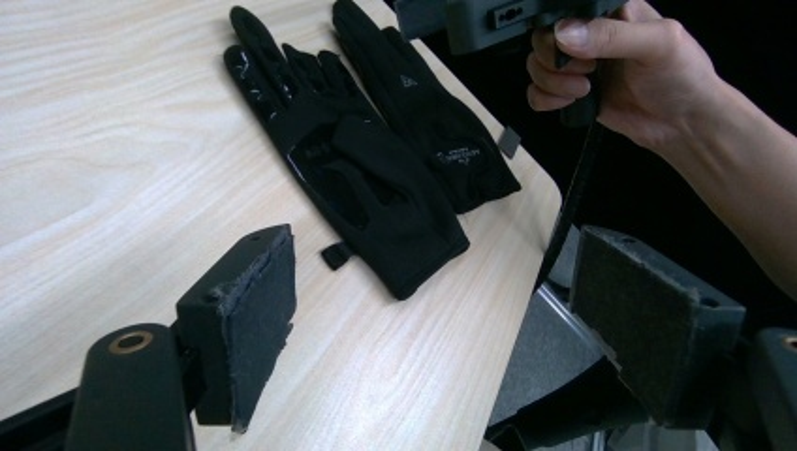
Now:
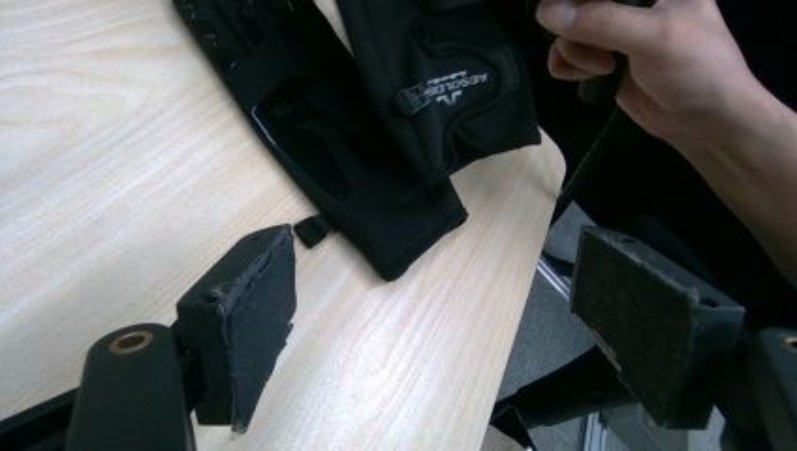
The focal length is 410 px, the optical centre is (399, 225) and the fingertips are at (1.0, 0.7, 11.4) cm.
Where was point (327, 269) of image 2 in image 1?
[349, 288]
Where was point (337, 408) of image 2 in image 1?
[356, 407]
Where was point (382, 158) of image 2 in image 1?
[395, 193]
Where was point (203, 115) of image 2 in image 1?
[248, 157]
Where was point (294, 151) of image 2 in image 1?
[321, 187]
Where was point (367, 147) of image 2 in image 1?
[383, 184]
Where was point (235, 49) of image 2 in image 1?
[275, 102]
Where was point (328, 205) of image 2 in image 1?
[349, 234]
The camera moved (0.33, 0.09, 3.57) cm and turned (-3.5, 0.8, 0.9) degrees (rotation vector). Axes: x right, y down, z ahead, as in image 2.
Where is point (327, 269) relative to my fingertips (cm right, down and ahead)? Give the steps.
Match in image 1: (349, 288)
Lens distortion: small
With the camera's turn undone = (349, 288) rotated by (3.5, -0.8, -0.9) degrees = (344, 263)
Shift in x = 344 - 327 = 17 px
Pixels from centre = 344 - 399 = -55 px
Depth = (focal length * move right - pixels from centre * move ahead) / shift = (410 * 0.33 - (-55) * 3.57) / 17 = (135.3 - (-196.35)) / 17 = 331.65 / 17 = 19.5 cm
Right of the camera = (x - centre x) * depth / focal length = (327 - 399) * 19.5 / 410 = -3.4 cm
Down from the camera = (y - centre y) * depth / focal length = (269 - 225) * 19.5 / 410 = 2.1 cm
From the fingertips = (right, down, depth) - fingertips = (-3.4, 2.1, 19.5) - (1.0, 0.7, 11.4) = (-4.4, 1.4, 8.1) cm
Between the fingers? no
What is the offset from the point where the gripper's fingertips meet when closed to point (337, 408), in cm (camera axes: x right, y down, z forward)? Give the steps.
Match in image 1: (356, 407)
Lens distortion: small
With the camera's turn undone = (356, 407) rotated by (3.5, -0.8, -0.9) degrees = (354, 379)
Shift in y = 379 - 408 = -29 px
Pixels from centre = 379 - 225 = 154 px
Depth = (focal length * move down - pixels from centre * move ahead) / shift = (410 * 0.09 - 154 * 3.57) / (-29) = (36.9 - 549.78) / (-29) = -512.88 / (-29) = 17.7 cm
Right of the camera = (x - centre x) * depth / focal length = (337 - 399) * 17.7 / 410 = -2.7 cm
Down from the camera = (y - centre y) * depth / focal length = (408 - 225) * 17.7 / 410 = 7.9 cm
From the fingertips = (right, down, depth) - fingertips = (-2.7, 7.9, 17.7) - (1.0, 0.7, 11.4) = (-3.7, 7.2, 6.3) cm
Between the fingers? no
